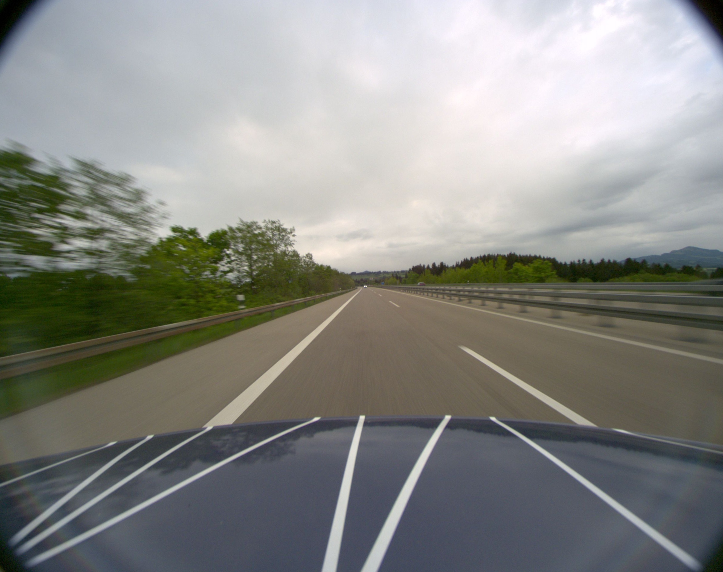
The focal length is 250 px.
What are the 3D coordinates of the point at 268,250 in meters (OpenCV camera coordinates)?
(-11.07, -4.46, 29.76)

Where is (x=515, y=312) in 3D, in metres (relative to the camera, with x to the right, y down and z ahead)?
(7.38, 1.15, 12.30)

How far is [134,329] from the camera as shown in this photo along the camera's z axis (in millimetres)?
11784

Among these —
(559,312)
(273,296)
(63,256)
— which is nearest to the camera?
(559,312)

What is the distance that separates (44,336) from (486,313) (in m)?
19.4

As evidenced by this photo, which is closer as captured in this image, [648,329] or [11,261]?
[648,329]

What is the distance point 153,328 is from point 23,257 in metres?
5.92

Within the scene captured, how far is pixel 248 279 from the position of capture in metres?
27.4

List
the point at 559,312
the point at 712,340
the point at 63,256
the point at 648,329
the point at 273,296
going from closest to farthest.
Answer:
1. the point at 712,340
2. the point at 648,329
3. the point at 559,312
4. the point at 63,256
5. the point at 273,296

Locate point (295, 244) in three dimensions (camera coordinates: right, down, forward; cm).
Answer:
(-1024, -668, 3853)

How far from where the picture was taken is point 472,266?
6323 centimetres

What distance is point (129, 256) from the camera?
1049 cm

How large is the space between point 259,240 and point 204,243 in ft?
16.0

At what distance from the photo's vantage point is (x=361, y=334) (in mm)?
8627

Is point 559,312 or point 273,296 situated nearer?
point 559,312

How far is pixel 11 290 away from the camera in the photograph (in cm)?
1092

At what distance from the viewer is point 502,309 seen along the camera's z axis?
1364 cm

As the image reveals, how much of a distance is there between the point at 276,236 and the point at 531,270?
49.3 metres

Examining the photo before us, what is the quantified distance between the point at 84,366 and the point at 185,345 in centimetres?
352

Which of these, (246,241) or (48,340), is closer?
(48,340)

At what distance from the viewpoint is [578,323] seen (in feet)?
28.9

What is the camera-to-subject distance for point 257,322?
12782mm

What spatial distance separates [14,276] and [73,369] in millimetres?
8994
